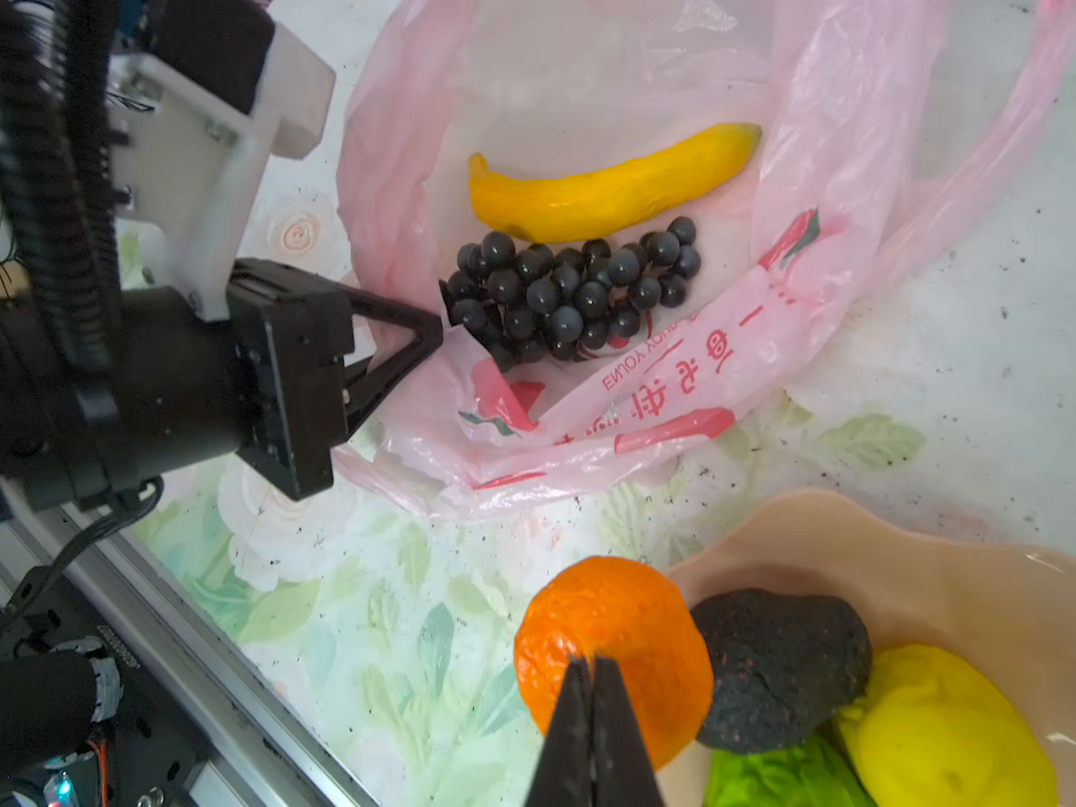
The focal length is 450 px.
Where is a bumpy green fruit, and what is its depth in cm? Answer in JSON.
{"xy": [784, 774], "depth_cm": 17.1}
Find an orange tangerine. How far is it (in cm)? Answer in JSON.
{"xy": [608, 623], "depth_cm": 9.5}
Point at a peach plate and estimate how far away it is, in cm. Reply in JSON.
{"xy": [1007, 580], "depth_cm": 17.2}
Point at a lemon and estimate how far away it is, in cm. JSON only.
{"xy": [935, 727], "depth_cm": 15.9}
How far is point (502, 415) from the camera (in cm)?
22.1
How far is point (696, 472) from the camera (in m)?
0.259
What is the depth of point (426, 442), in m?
0.225
